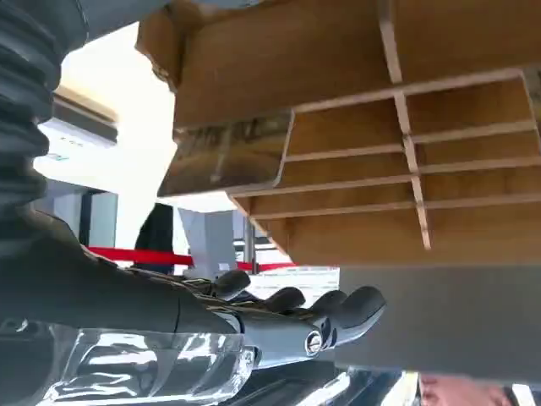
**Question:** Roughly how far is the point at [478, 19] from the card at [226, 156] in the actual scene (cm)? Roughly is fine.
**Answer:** around 11cm

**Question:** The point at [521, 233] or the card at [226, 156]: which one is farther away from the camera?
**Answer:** the point at [521, 233]

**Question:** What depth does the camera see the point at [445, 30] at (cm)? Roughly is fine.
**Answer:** around 13cm

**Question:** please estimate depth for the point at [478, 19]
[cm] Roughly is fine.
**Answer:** around 13cm

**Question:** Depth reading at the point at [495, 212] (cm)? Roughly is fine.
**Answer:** around 22cm

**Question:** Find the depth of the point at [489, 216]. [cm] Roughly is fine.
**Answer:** around 22cm

